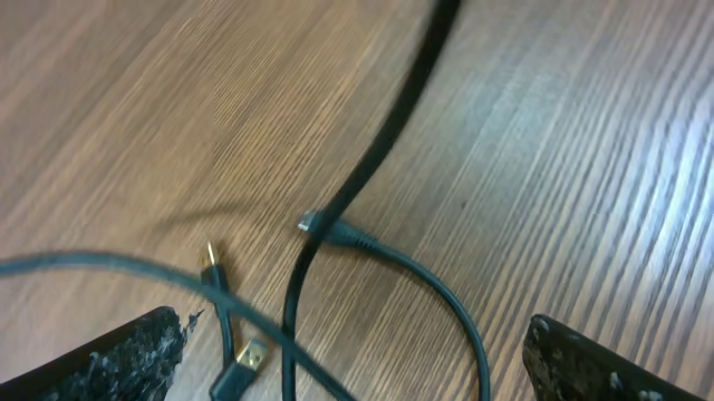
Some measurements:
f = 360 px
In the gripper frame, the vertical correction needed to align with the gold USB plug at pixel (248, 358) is 0.088 meters down.
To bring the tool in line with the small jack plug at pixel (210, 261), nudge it left.
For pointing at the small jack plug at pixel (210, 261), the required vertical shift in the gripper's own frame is down.
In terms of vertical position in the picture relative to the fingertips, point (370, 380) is further down.
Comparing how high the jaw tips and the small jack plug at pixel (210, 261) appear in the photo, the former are lower.
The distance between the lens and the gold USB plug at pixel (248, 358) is 0.192 meters.
